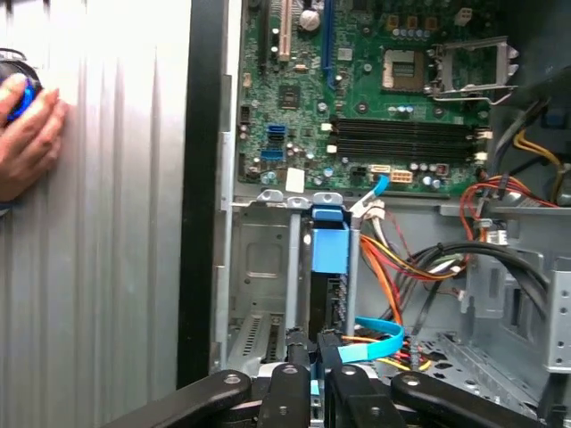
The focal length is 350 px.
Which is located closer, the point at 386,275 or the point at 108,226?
the point at 386,275

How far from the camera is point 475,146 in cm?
33.2

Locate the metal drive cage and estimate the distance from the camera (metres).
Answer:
(259, 267), 0.372 metres

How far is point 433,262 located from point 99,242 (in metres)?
0.34

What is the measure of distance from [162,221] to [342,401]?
0.32m

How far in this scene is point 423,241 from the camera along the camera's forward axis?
366mm

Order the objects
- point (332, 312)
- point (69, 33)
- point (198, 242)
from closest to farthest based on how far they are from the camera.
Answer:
point (198, 242), point (332, 312), point (69, 33)

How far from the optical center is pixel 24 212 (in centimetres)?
37.8

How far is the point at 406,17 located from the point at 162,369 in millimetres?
444

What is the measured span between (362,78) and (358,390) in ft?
1.03

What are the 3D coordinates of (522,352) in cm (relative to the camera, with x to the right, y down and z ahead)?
(19.2, 10.9, 28.3)

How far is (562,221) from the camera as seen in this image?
24.4cm

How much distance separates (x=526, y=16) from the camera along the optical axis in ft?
1.01

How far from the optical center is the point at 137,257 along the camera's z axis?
378 millimetres

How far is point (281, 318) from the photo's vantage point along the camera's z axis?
35.9 cm

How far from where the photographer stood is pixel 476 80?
34.4 centimetres

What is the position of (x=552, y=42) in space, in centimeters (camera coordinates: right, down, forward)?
(21.1, -13.9, 27.6)
